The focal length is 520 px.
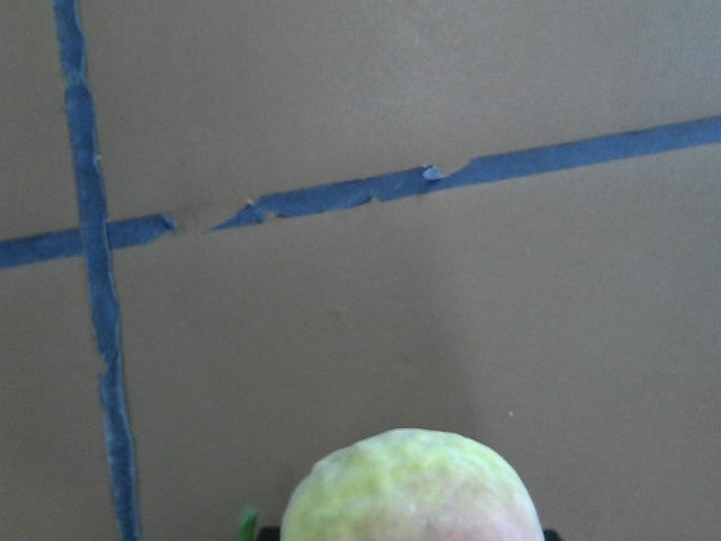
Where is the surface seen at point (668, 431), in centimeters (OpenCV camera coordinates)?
(10.9, 5.8, 18.5)

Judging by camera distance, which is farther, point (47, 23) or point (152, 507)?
point (47, 23)

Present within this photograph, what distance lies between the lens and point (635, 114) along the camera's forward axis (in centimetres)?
20.1

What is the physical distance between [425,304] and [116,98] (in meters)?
0.138

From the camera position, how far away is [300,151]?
19.4 cm

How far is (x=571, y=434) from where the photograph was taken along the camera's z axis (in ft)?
0.601

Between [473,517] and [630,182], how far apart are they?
13.8cm

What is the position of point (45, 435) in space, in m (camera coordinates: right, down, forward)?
(-0.107, 0.057, 0.176)

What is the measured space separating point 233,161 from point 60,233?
0.067 metres

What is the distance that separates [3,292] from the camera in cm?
18.2

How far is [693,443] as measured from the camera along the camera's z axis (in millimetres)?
184

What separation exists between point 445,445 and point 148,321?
110 millimetres

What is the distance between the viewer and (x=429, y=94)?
19.9cm

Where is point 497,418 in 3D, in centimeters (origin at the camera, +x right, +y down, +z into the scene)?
(4.8, 5.3, 18.3)

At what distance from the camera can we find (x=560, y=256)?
0.629 feet

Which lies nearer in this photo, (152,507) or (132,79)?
(152,507)

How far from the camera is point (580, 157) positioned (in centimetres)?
19.7

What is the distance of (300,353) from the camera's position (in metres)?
0.183

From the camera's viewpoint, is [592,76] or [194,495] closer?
[194,495]

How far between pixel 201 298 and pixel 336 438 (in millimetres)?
68

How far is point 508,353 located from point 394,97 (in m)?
0.104
